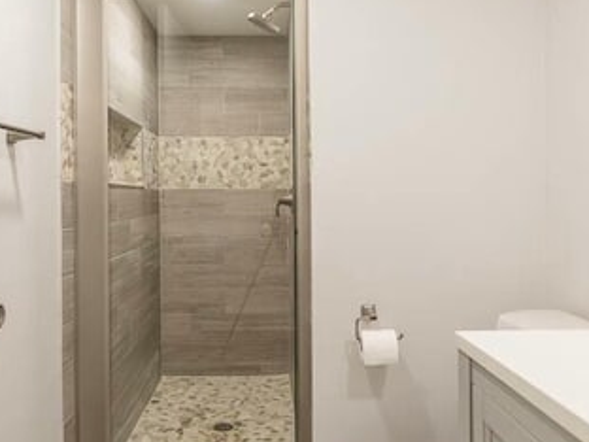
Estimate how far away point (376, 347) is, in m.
1.906
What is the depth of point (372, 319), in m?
2.014
